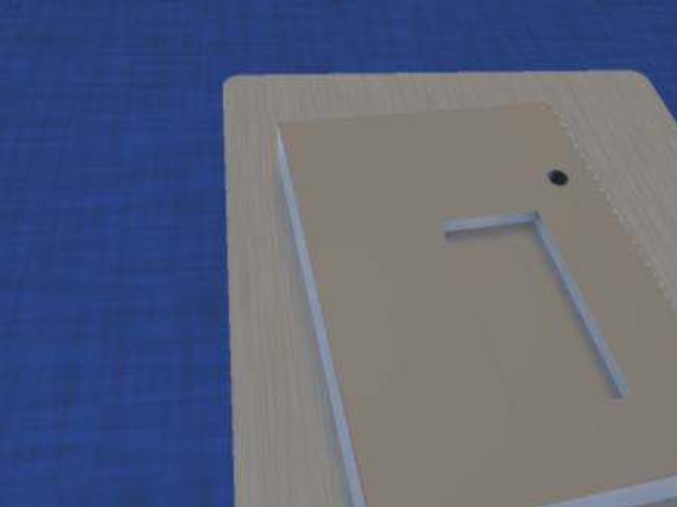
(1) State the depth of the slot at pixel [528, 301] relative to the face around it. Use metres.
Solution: 0.006
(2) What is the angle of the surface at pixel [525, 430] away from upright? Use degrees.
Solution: 90
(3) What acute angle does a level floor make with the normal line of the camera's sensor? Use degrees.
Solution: 50
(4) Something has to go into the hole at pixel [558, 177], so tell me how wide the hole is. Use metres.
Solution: 0.009
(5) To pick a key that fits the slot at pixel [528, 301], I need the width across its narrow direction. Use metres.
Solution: 0.039
